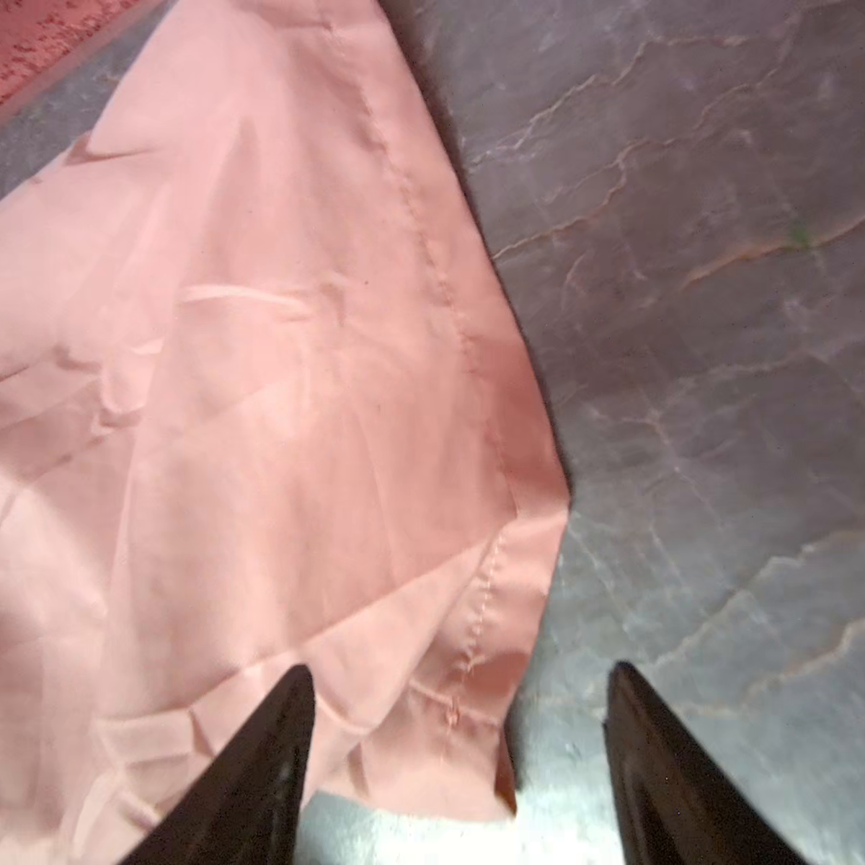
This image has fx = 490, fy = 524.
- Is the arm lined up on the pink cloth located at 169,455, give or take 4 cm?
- nope
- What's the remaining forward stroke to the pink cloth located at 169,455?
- 8 cm
